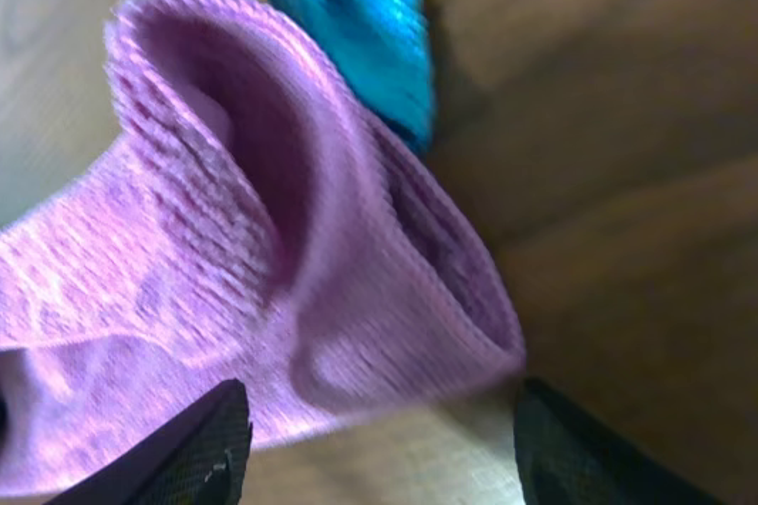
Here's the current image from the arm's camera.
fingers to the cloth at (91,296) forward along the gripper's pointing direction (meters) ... 0.07
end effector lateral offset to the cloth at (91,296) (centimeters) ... 10 left
